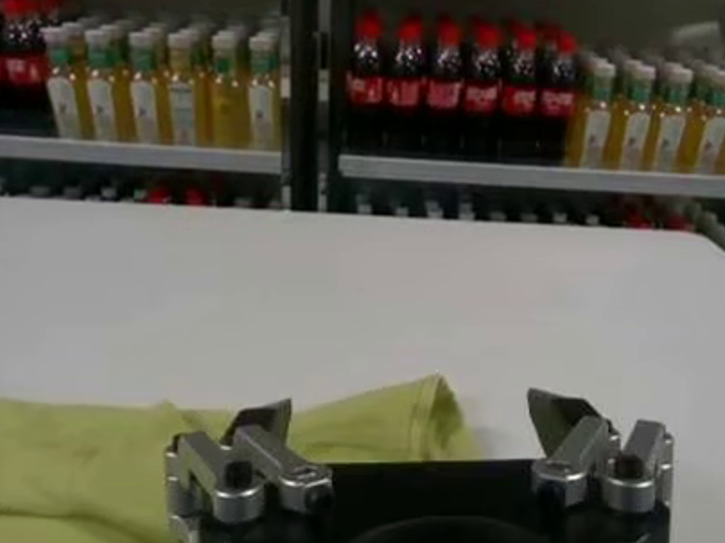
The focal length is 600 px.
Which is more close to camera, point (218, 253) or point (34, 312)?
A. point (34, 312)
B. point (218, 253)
A
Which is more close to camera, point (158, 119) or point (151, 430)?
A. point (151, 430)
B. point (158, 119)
A
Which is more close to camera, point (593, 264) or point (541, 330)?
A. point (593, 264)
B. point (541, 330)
B
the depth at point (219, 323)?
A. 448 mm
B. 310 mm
A
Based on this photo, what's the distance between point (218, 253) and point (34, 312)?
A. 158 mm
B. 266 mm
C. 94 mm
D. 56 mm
A
